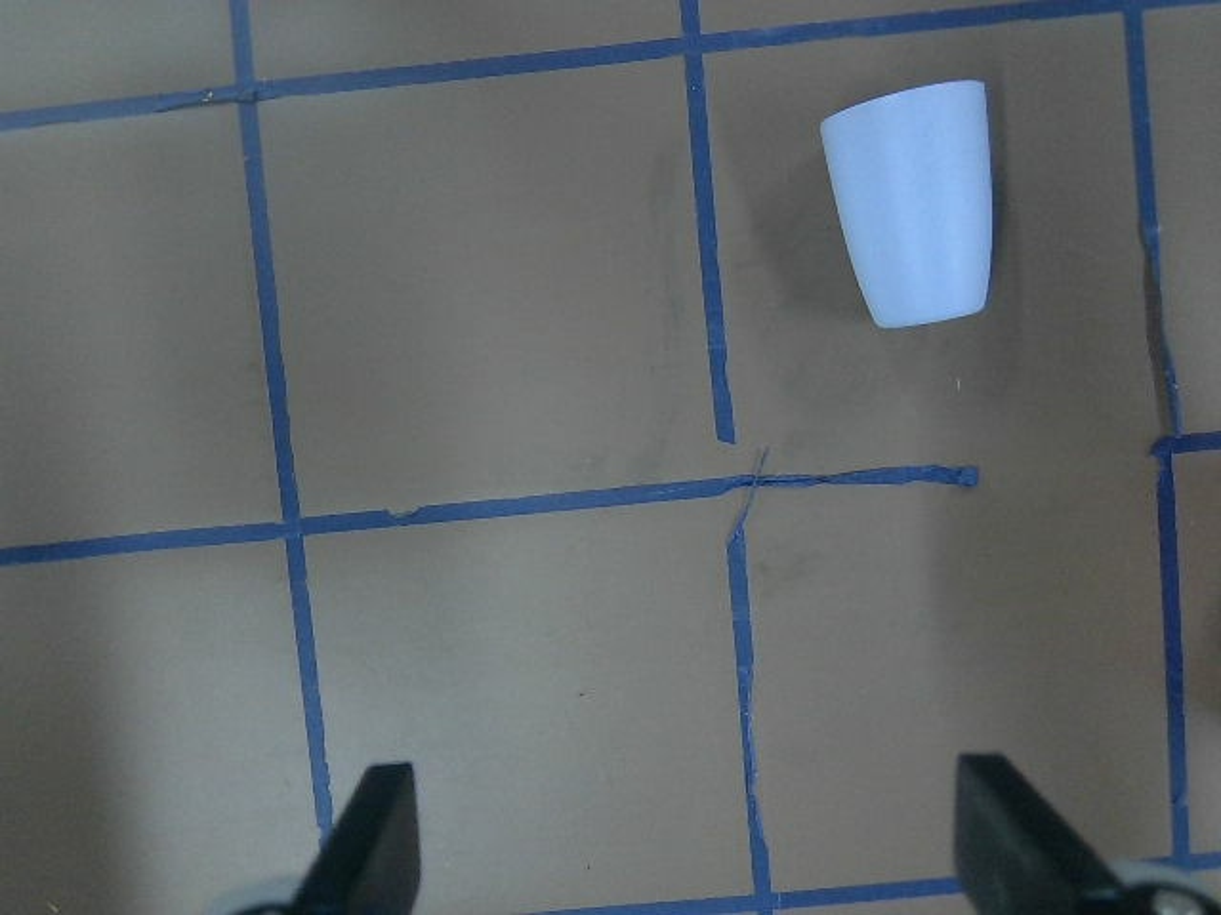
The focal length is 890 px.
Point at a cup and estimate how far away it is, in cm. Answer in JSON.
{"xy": [909, 161], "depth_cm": 40.9}
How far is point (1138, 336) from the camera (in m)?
0.48
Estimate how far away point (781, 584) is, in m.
0.49
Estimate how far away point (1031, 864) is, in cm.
11.8
